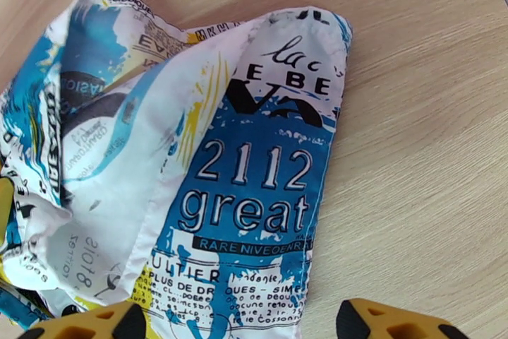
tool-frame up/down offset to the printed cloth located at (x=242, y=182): Up by 1.8 cm.
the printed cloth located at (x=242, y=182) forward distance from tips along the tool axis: 6.0 cm.
